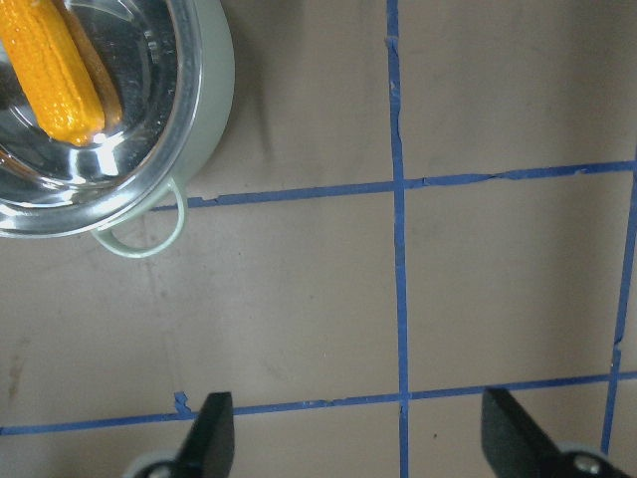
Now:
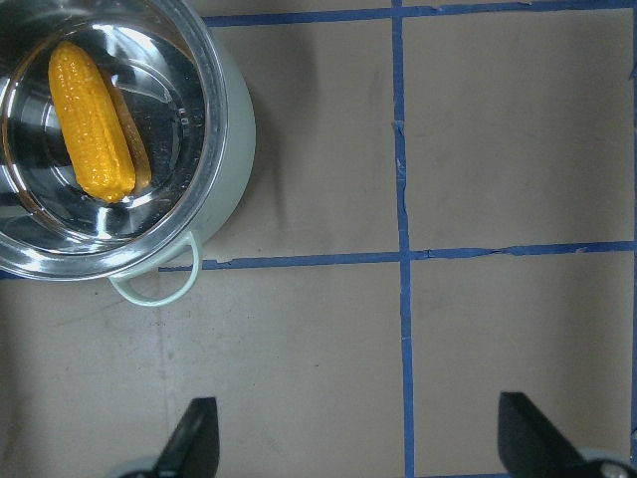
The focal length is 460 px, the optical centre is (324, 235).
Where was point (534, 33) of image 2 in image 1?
out of view
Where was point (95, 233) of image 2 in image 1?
[68, 177]
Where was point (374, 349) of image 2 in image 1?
[369, 279]
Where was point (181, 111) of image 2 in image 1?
[148, 33]
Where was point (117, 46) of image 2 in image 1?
out of view
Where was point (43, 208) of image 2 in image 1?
[10, 155]
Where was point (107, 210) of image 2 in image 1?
[78, 152]
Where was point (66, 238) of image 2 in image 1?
[39, 185]
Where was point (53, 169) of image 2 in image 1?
[12, 110]
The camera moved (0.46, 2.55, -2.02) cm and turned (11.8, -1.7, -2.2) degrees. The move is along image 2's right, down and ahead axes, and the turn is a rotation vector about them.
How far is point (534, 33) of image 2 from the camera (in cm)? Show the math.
Match in image 1: out of view, so can't triangulate
Estimated depth ≈ 44.4 cm
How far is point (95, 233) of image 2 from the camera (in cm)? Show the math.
Match in image 1: (68, 177)
Lens distortion: small
Without the rotation = (68, 177) rotated by (-11.8, 1.7, 2.2) degrees = (88, 263)
Parallax in y = 263 - 233 = 30 px
Pixels from centre = 263 - 235 = 28 px
Depth = (focal length × move down - pixels from centre × move ahead) / parallax = (460 × 2.55 - 28 × (-2.02)) / 30 = (1173 - (-56.56)) / 30 = 1229.56 / 30 = 41.0 cm
